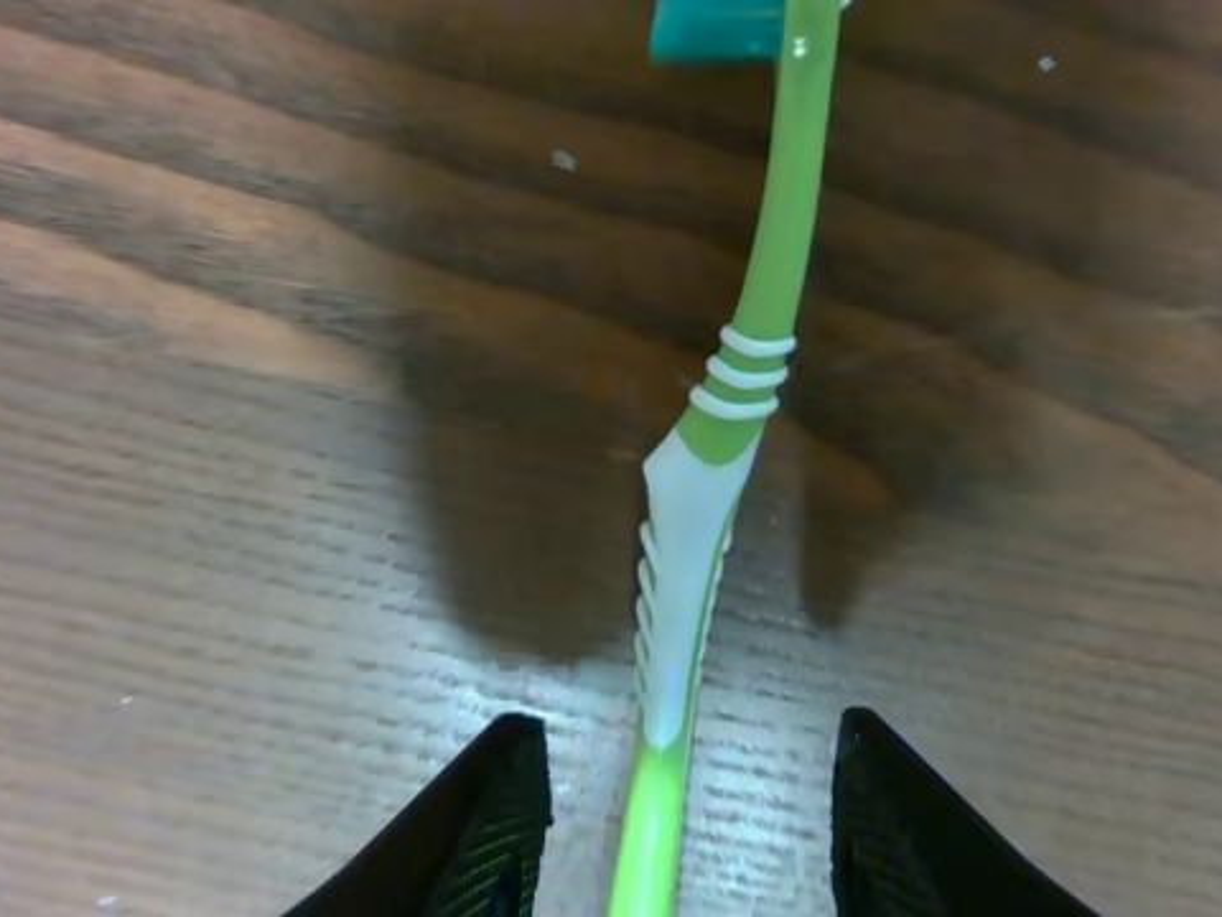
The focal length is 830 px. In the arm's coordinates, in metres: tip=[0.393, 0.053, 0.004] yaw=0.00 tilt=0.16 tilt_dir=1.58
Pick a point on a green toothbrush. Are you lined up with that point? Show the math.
Green toothbrush: at (724, 436)
Going straight down, the gripper lands at: (661, 706)
Error right in the picture ~ 0.006 m
Error up in the picture ~ 0.036 m
Picture right, in the arm's axes = (cos(yaw), sin(yaw)) = (cos(0.00), sin(0.00)) = (1.000, 0.000)
Picture up, in the arm's axes = (-sin(yaw), cos(yaw)) = (0.000, 1.000)
Move = error right * picture right + error up * picture up = 0.006 * (1.000, 0.000) + 0.036 * (0.000, 1.000) = (0.006, 0.036) m
Goal = tip + move = (0.393, 0.053) + (0.006, 0.036) = (0.399, 0.089) m
Distance to move = sqrt(0.006**2 + 0.036**2) = 0.036 m
Lined up (within 0.02 m)? 0.036 >= 0.02, so no
